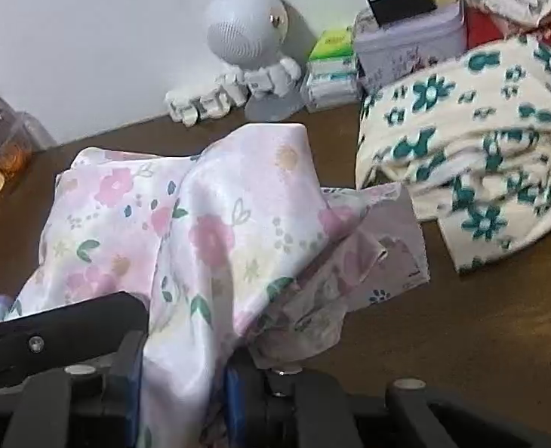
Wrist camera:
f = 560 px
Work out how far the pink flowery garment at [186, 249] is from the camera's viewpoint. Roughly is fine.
127mm

